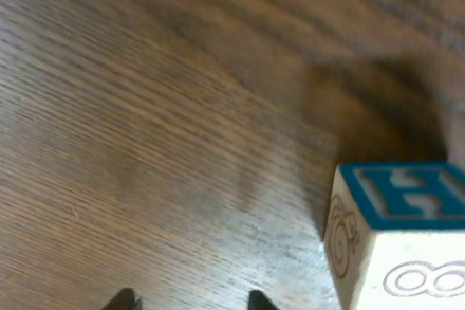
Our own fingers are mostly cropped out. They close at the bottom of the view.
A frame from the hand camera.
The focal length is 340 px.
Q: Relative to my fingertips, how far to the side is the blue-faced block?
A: Right: 1.9in
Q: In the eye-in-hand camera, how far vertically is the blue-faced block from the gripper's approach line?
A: Up: 1.3in
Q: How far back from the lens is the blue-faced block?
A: 2.7in
